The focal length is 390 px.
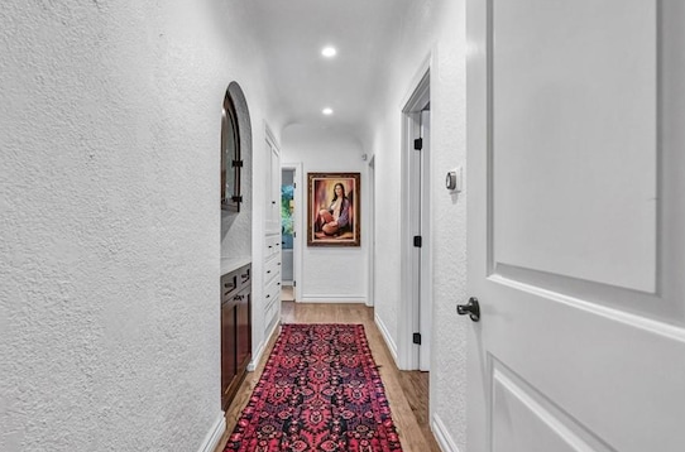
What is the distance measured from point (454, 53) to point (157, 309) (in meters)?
1.56

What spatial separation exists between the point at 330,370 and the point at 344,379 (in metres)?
0.20

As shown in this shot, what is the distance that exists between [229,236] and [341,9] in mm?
1654

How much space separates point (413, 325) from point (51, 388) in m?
2.55

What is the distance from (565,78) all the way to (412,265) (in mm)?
2437

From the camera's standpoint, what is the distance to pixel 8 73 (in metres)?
0.64

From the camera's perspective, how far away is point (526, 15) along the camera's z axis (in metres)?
0.74

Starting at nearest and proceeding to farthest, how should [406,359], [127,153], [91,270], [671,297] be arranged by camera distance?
1. [671,297]
2. [91,270]
3. [127,153]
4. [406,359]

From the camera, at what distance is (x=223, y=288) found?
2108 millimetres

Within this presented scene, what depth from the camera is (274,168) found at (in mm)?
4120

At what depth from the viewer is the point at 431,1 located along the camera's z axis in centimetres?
196

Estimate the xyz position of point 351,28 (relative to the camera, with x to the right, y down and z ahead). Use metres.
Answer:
(0.06, -1.28, 2.54)

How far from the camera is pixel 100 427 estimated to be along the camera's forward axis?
92 centimetres

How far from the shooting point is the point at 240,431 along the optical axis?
2018mm

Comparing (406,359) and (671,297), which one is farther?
(406,359)

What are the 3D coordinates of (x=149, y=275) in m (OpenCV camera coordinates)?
(-0.60, 0.15, 1.20)

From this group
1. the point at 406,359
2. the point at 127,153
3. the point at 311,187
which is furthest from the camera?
the point at 311,187

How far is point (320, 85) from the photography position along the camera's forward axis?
3.58 meters

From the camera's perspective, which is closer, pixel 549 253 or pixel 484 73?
pixel 549 253

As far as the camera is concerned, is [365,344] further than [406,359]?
Yes

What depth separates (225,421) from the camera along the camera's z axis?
2.04 m

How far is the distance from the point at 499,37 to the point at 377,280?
147 inches

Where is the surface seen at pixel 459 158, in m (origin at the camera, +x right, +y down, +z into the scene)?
(0.50, -0.29, 1.71)
